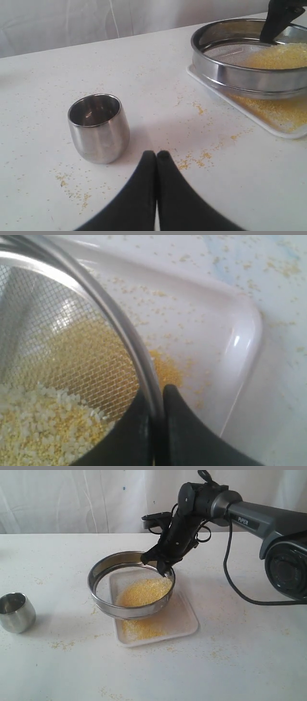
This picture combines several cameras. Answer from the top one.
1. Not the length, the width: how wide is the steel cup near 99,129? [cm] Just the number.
6.9
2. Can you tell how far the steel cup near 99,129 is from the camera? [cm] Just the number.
26.5
